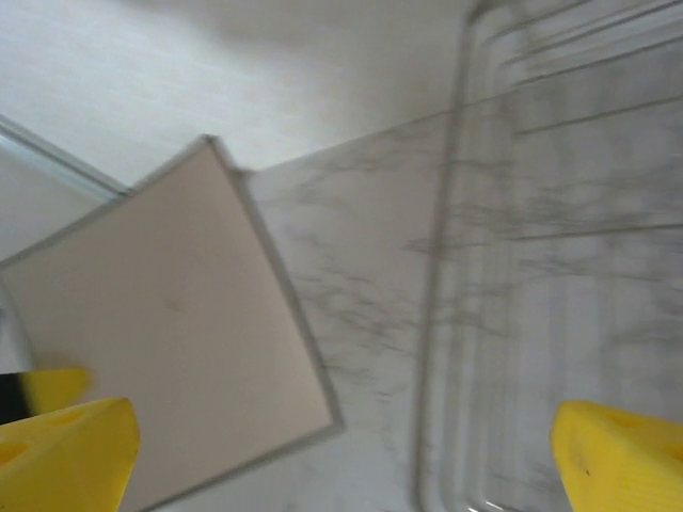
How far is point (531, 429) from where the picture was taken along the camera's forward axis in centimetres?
30.0

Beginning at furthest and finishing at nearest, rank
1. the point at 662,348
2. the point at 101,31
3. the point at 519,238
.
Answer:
the point at 101,31, the point at 519,238, the point at 662,348

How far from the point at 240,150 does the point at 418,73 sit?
298mm

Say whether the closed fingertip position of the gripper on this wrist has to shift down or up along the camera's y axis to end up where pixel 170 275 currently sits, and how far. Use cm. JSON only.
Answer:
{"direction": "up", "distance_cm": 2.5}

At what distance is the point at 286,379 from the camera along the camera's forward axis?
0.27 m

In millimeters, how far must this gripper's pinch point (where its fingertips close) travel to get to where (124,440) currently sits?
48

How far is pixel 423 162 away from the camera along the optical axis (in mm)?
466

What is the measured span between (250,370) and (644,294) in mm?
278

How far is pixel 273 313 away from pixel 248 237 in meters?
0.05

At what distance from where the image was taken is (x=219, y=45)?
0.44 meters

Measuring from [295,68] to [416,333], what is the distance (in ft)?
1.02

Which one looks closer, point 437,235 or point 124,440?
point 124,440

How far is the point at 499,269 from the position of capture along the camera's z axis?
0.36 metres

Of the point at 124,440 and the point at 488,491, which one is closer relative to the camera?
the point at 124,440

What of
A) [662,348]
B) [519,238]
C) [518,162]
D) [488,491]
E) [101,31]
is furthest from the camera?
[101,31]

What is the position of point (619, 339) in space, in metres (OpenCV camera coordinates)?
(0.195, 0.056, 0.291)

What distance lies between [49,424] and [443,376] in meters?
0.32

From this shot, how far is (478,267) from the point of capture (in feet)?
1.24

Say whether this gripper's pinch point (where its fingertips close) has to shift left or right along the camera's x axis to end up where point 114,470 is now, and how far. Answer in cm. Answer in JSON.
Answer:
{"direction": "left", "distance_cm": 4.8}

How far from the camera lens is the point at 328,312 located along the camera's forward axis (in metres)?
0.46

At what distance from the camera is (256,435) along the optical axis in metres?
0.27

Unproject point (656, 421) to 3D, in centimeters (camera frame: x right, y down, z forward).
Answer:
(5.9, 3.0, 7.8)

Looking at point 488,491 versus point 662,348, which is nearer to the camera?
point 662,348

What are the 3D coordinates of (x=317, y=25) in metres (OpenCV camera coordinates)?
(-0.023, -0.226, 0.402)

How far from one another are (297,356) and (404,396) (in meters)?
0.14

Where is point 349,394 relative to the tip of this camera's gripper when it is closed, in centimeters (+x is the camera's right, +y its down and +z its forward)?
(0.7, 9.3, 30.8)

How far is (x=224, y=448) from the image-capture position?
0.28 metres
